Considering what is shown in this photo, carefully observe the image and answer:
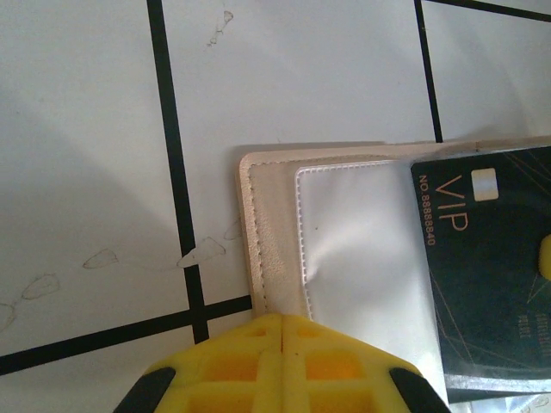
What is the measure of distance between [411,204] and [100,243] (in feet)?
0.325

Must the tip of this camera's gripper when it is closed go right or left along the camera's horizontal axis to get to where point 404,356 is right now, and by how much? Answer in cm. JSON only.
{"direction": "right", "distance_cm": 4.2}

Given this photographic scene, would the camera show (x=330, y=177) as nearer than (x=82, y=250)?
No

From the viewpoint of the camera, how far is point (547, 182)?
0.121 meters

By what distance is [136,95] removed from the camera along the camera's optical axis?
0.086 metres

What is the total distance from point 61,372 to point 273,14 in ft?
0.366

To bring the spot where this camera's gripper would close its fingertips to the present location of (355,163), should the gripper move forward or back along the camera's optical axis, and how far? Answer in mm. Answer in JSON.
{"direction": "forward", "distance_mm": 19}

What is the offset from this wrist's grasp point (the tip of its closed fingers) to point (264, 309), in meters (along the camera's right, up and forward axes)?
(-0.004, 0.006, 0.002)

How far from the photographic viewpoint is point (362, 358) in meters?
0.068

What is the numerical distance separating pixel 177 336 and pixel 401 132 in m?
0.100

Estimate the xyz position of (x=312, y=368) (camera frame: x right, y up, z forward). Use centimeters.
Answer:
(0.8, -3.4, 7.2)

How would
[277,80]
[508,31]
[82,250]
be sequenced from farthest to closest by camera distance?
[508,31], [277,80], [82,250]

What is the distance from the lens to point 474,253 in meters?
0.119

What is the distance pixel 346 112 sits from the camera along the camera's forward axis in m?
0.113

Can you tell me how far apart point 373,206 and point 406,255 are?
0.85 inches

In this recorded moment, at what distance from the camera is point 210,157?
0.305 ft

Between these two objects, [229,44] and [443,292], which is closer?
[229,44]

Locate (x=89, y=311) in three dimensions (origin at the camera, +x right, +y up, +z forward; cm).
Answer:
(-4.3, -2.4, 7.9)

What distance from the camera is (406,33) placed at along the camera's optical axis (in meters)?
0.127

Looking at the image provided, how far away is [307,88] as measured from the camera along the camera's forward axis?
107mm

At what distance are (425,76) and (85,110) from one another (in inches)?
4.64

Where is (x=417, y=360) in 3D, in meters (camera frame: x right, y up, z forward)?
(0.049, -0.052, 0.116)

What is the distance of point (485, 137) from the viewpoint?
0.142 meters

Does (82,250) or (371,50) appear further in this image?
(371,50)

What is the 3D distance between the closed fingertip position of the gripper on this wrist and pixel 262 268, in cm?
1.8

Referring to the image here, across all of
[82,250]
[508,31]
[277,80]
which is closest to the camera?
[82,250]

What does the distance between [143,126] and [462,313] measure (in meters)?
0.121
